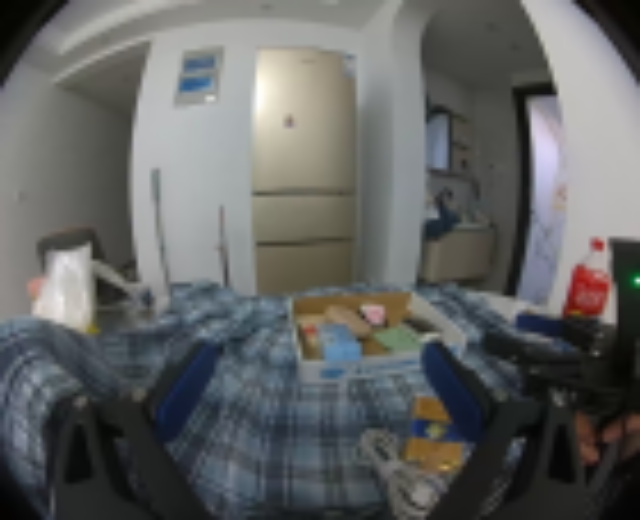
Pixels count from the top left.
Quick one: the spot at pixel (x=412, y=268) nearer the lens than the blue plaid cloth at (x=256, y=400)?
no
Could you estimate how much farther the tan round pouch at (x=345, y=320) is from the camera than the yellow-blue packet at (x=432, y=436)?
I'd say 7.2 in.
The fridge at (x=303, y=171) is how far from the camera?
About 44.2 in from the camera.
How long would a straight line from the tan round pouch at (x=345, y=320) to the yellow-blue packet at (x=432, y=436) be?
8.4 in
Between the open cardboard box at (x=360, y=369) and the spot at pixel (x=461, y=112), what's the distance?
Somewhere around 99.2 in.
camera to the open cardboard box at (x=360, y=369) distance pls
The camera is 10.9 in from the open cardboard box at (x=360, y=369).
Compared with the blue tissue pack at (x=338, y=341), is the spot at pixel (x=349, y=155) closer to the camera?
no
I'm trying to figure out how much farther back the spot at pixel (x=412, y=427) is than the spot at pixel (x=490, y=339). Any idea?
Around 1.1 in, I think.
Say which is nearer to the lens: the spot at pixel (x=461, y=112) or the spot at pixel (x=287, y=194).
The spot at pixel (x=287, y=194) is nearer.
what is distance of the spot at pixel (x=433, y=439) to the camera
Close to 6.8 in.
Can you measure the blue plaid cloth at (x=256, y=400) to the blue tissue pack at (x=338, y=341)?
I'd say 4.6 in.
